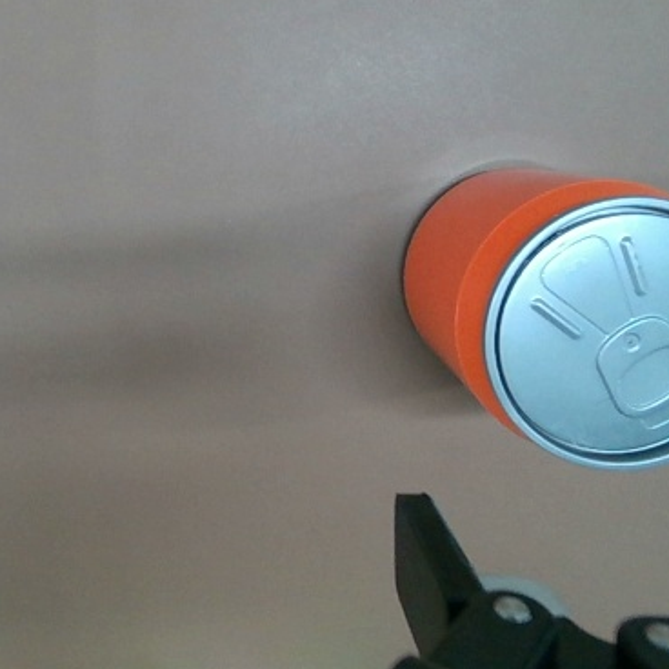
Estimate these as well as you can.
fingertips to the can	13.3 inches
